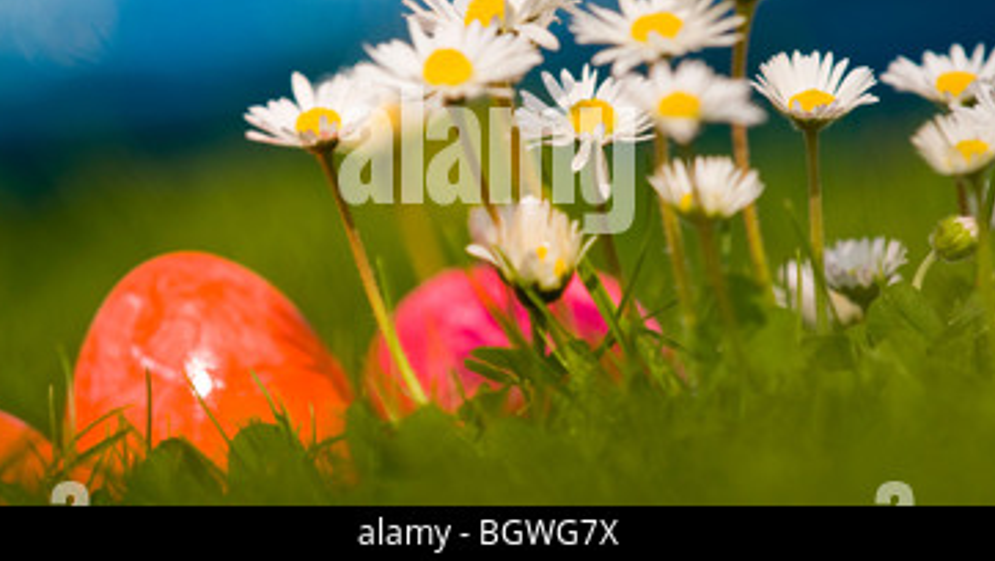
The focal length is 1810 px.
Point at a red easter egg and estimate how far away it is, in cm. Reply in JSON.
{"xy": [204, 358], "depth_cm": 30.0}
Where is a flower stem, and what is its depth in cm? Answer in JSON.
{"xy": [743, 144], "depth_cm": 26.9}
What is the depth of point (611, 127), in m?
0.255
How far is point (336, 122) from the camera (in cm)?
25.9
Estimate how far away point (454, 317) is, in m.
0.332
